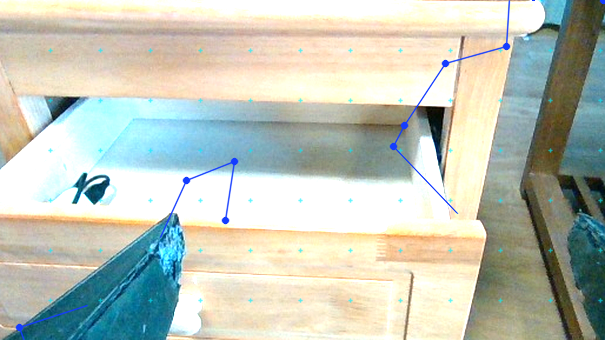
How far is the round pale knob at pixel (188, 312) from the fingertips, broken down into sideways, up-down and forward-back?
9.7 cm left, 18.4 cm down, 11.8 cm forward.
